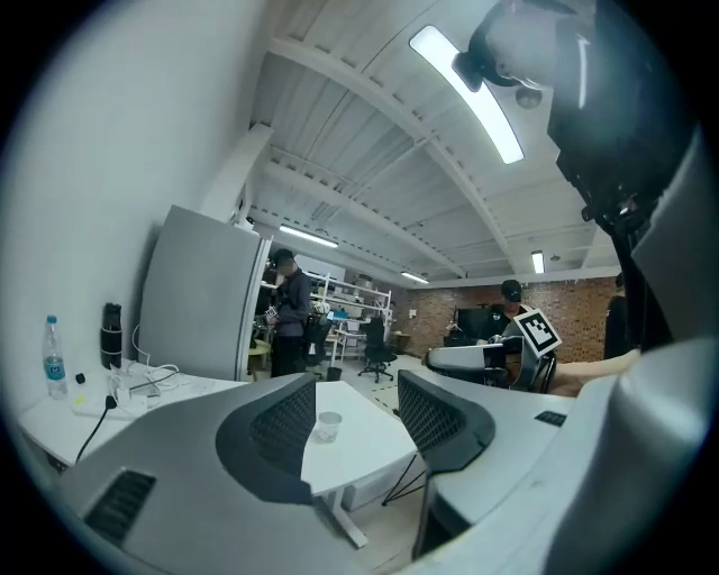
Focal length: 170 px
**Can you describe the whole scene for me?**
A wide, round camera view looks past two dark textured gripper fingers into a bright indoor workspace. There are white tables, shelves and an office chair, with a brick wall at the back. Several people in dark clothes are in the room.

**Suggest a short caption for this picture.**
Gripper's view of a busy workshop

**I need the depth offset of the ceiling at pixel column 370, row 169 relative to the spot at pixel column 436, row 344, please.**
Looks like -3.06 metres.

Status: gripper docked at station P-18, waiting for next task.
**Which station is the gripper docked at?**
The gripper is docked at station P-18.

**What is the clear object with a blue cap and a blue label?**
It is a plastic water bottle.

